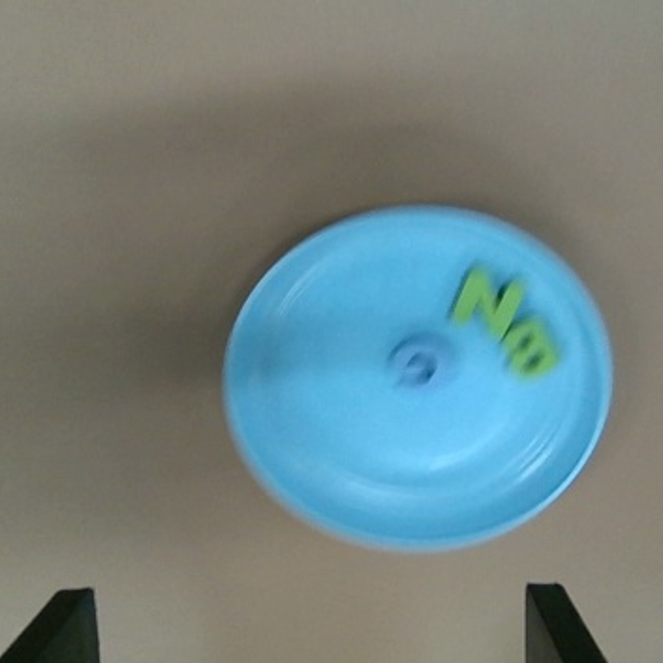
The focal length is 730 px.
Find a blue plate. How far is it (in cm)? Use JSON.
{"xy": [419, 372], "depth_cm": 39.0}
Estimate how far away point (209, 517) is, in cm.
44.8
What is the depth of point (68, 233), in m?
0.380
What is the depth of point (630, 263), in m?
0.362
